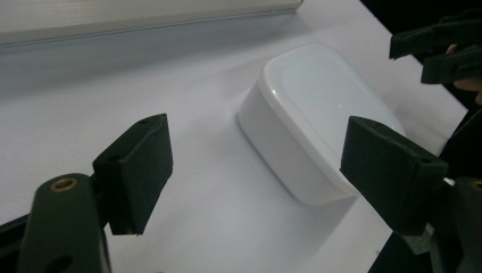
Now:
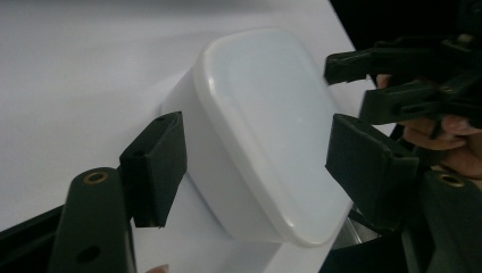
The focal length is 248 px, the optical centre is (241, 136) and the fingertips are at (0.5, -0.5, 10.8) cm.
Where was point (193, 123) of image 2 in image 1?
[263, 119]
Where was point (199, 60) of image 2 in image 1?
[261, 75]
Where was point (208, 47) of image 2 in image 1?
[266, 65]
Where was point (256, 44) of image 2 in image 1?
[301, 59]
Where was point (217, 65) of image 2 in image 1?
[275, 76]
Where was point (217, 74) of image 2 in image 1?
[276, 83]
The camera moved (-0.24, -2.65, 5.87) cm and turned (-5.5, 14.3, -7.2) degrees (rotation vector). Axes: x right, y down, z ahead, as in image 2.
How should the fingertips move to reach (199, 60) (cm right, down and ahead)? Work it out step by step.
Same point in image 1: (261, 75)
Lens distortion: small
Corrected for the turn = (261, 75) rotated by (5.5, -14.3, 7.2) degrees = (208, 48)
Shift in y = 48 - 60 = -12 px
Pixels from centre = 48 - 136 = -88 px
Depth = (focal length × move down - pixels from centre × move ahead) / shift = (248 × (-2.65) - (-88) × 5.87) / (-12) = (-657.2 - (-516.56)) / (-12) = -140.64 / (-12) = 11.7 cm
Right of the camera = (x - centre x) × depth / focal length = (199 - 241) × 11.7 / 248 = -2.0 cm
Down from the camera = (y - centre y) × depth / focal length = (60 - 136) × 11.7 / 248 = -3.6 cm
From the fingertips = (right, down, depth) - fingertips = (-2.0, -3.6, 11.7) - (0.5, -0.5, 10.8) = (-2.5, -3.1, 0.9) cm
Between the fingers? no
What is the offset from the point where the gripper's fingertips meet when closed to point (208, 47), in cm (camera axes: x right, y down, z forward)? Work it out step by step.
Same point in image 1: (266, 65)
Lens distortion: small
Corrected for the turn = (266, 65) rotated by (5.5, -14.3, 7.2) degrees = (214, 38)
Shift in y = 38 - 47 = -9 px, too small to triangulate
Estimated depth ≈ 11.9 cm
Right of the camera = (x - centre x) × depth / focal length = (208 - 241) × 11.9 / 248 = -1.6 cm
Down from the camera = (y - centre y) × depth / focal length = (47 - 136) × 11.9 / 248 = -4.3 cm
From the fingertips = (right, down, depth) - fingertips = (-1.6, -4.3, 11.9) - (0.5, -0.5, 10.8) = (-2.1, -3.8, 1.1) cm
Between the fingers? no
